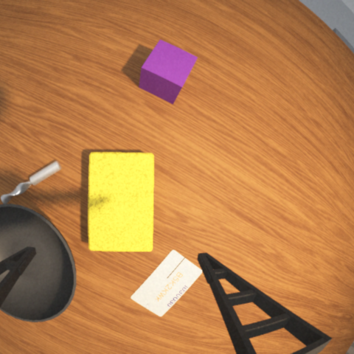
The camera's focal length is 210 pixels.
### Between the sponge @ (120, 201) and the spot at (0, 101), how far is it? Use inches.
approx. 9.1 in

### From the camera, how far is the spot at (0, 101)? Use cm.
approx. 21.1 cm

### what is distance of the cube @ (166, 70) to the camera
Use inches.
approx. 8.5 in

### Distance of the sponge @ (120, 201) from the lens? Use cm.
approx. 21.8 cm

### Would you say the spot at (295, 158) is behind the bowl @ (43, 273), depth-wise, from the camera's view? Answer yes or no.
yes

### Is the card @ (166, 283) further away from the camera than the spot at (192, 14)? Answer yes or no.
no

